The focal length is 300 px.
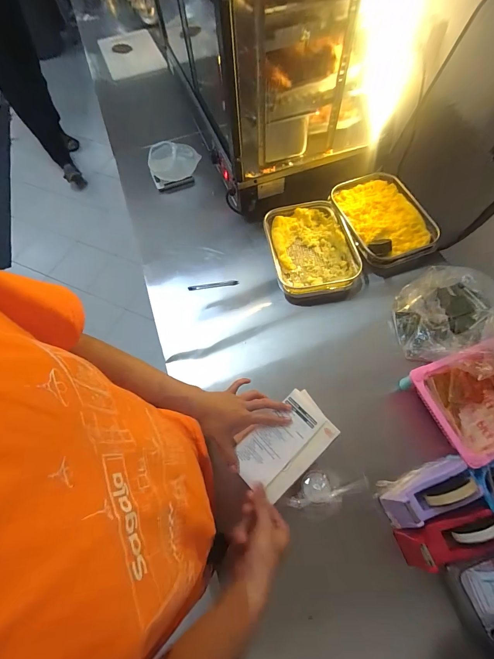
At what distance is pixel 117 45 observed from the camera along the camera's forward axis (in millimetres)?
1355

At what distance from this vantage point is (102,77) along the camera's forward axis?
153.8 cm

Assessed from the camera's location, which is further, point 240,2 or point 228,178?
point 228,178

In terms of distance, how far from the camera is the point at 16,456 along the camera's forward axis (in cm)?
17.9

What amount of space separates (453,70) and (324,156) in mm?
338

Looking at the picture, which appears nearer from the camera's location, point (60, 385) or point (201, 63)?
point (60, 385)

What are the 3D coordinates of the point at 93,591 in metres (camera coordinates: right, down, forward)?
(-0.089, 0.152, 0.175)

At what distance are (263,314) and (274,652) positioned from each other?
2.519 ft

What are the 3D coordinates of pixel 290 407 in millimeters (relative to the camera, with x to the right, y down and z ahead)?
(80, 144, 560)

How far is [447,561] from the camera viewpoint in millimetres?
517

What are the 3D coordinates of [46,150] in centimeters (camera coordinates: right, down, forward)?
(-145.3, -129.9, 218.4)

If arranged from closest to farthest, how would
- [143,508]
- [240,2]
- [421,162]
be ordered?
1. [143,508]
2. [240,2]
3. [421,162]

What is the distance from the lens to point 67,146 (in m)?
2.196

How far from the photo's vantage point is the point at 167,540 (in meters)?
0.272

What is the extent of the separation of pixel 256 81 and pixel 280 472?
31.75 inches

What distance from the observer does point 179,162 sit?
0.988m

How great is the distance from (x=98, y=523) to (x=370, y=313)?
0.758m

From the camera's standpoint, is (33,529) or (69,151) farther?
(69,151)

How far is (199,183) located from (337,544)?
3.728 feet

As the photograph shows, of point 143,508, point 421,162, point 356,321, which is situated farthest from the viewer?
point 421,162

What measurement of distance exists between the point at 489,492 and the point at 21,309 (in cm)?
77.6

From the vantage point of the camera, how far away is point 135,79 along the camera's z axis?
147.4 cm

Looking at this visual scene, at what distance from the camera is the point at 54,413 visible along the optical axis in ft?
0.702
